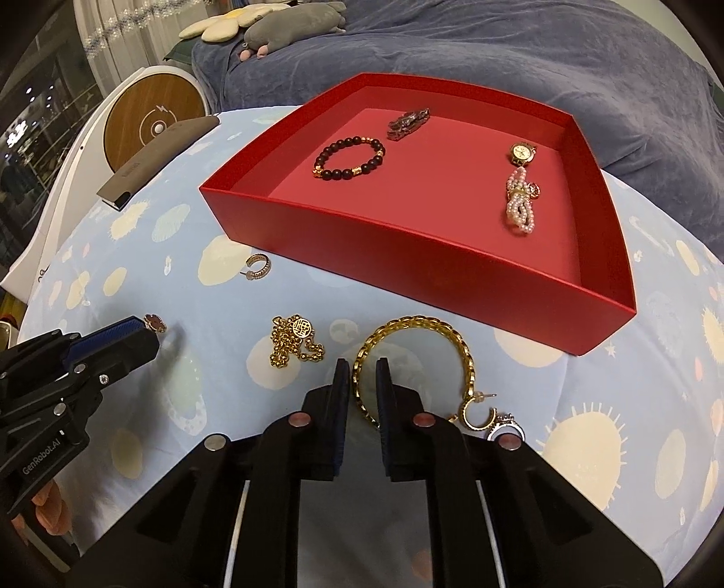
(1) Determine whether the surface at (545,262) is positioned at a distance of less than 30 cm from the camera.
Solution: Yes
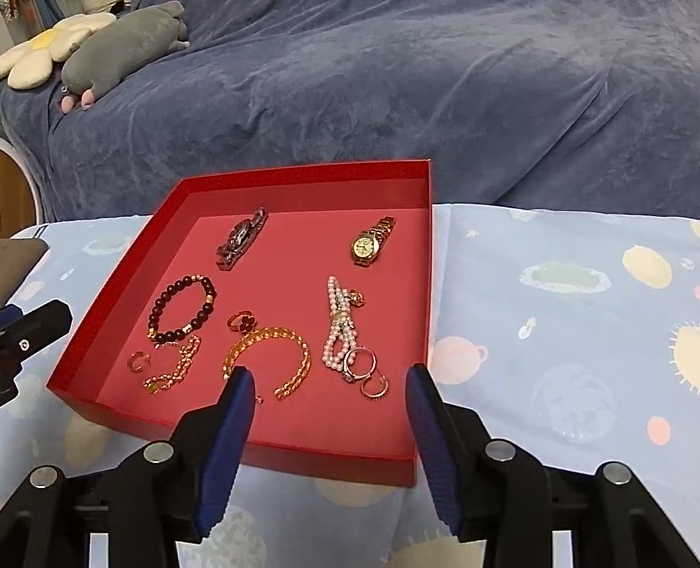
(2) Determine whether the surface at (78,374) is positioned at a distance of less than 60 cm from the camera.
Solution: Yes
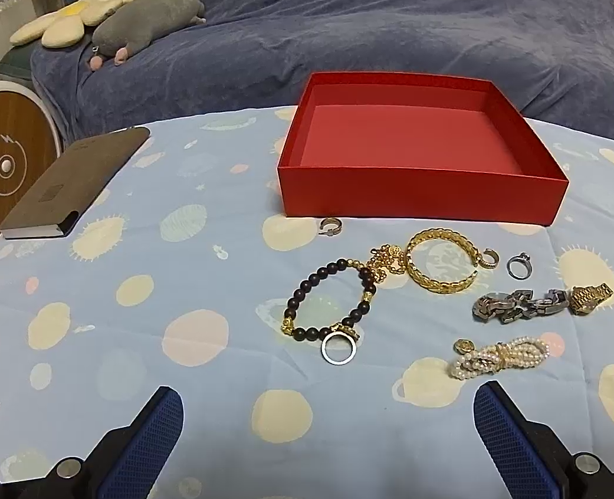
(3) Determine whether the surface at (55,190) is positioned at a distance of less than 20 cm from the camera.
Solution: No
